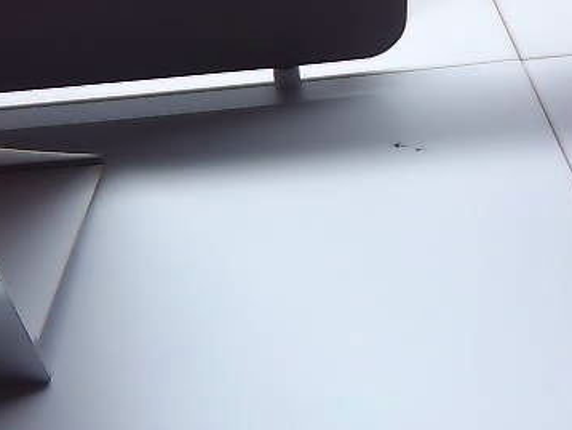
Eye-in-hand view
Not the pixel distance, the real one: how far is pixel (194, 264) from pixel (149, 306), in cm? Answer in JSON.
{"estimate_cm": 4}

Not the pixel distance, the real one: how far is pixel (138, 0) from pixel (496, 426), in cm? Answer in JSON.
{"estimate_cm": 41}

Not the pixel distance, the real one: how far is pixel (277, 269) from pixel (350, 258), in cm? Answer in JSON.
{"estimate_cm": 5}

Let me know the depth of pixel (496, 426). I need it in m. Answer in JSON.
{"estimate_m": 0.39}

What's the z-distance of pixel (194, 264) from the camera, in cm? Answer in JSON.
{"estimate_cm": 50}

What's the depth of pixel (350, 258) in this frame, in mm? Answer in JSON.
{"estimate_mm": 489}

